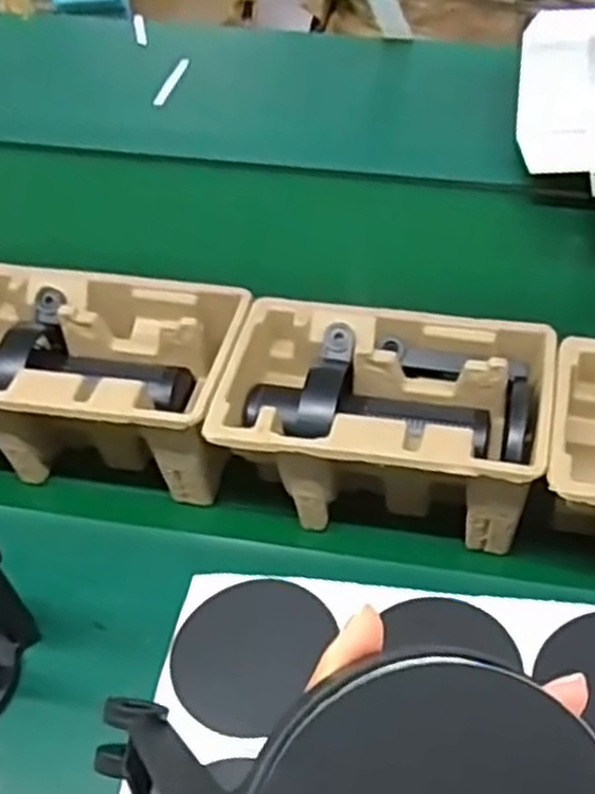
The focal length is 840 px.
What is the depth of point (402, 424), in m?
0.566
